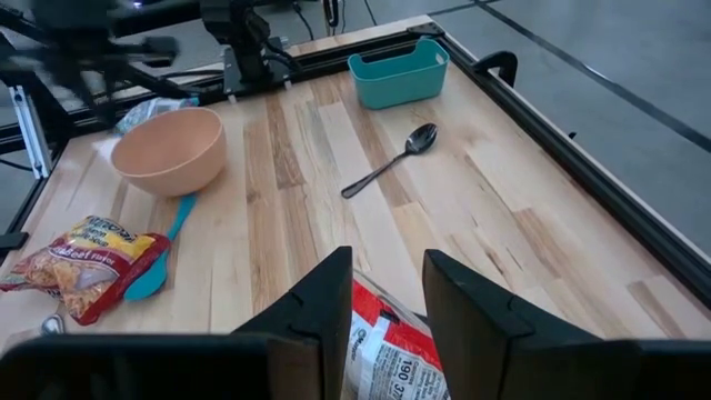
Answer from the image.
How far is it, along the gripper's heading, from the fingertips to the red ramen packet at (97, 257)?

About 245 mm

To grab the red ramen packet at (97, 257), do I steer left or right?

Left

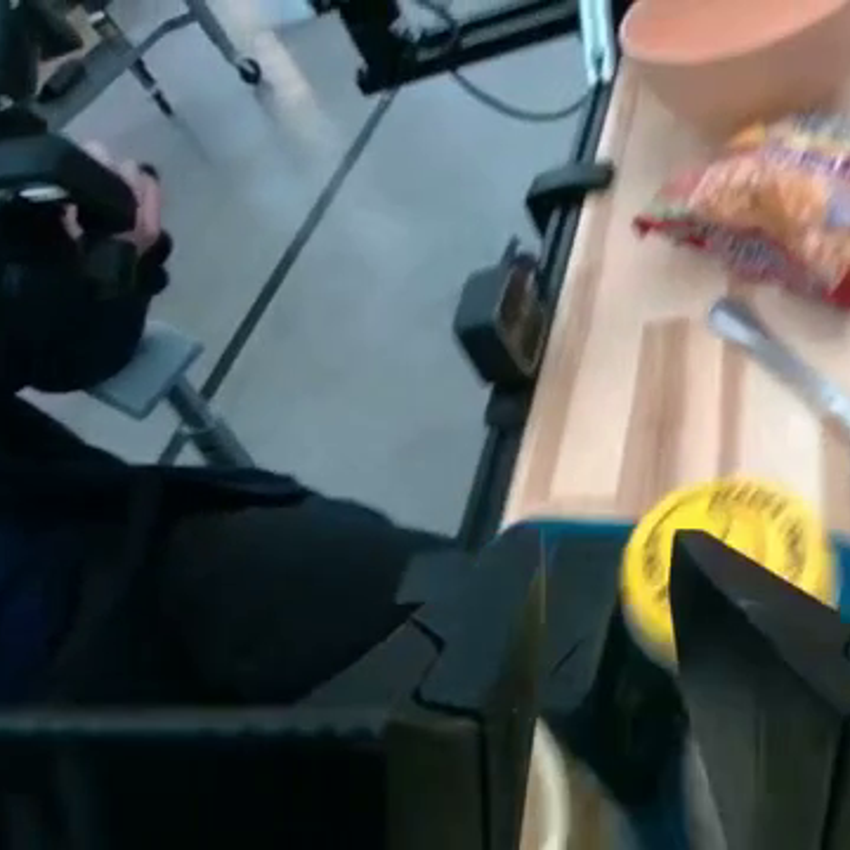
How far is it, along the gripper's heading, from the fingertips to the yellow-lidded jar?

About 71 mm

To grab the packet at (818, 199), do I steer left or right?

Right

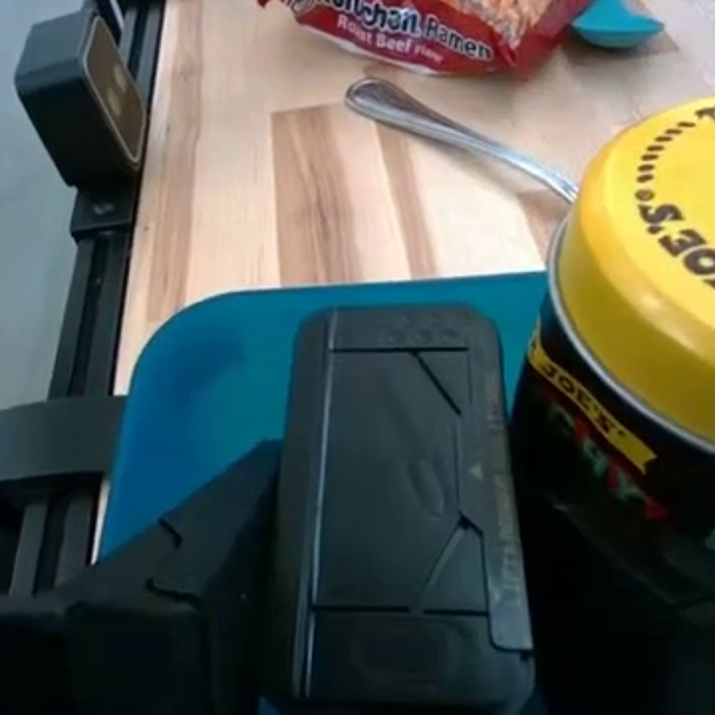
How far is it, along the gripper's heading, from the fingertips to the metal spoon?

About 200 mm

